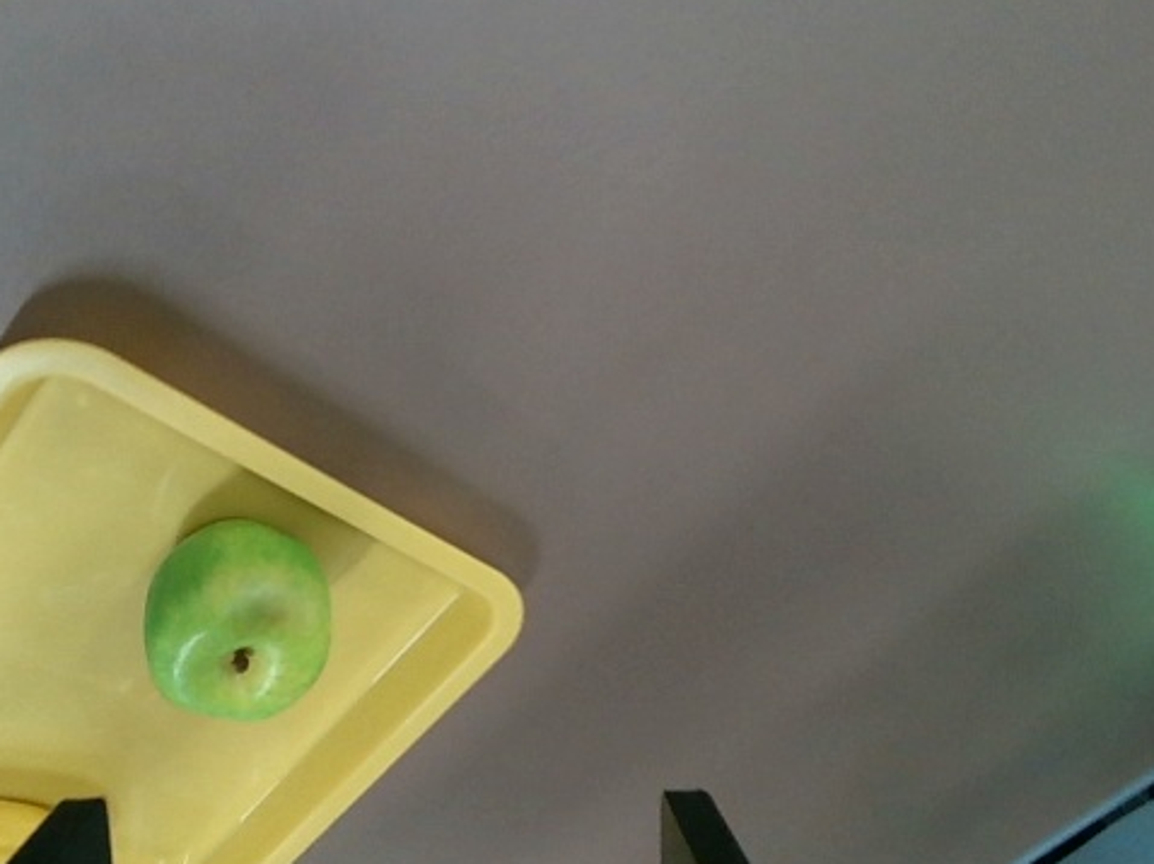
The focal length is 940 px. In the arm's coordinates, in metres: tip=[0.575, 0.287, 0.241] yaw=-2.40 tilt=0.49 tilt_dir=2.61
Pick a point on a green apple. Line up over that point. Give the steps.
Green apple: at (237, 611)
Going straight down, the gripper lands at: (316, 289)
Offset right in the image ≈ -0.042 m
Offset up in the image ≈ -0.105 m
Image right, in the arm's axes = (cos(yaw), sin(yaw)) = (cos(-2.40), sin(-2.40)) = (-0.737, -0.675)
Image up, in the arm's axes = (-sin(yaw), cos(yaw)) = (0.675, -0.737)
Move = offset right × image right + offset up × image up = -0.042 × (-0.737, -0.675) + (-0.105) × (0.675, -0.737) = (-0.040, 0.106) m
Goal = tip + move = (0.575, 0.287) + (-0.040, 0.106) = (0.535, 0.393) m
Length of the move = √((-0.040)² + 0.106²) = 0.113 m
Lined up before the move (within 0.02 m)? 0.113 ≥ 0.02, so no
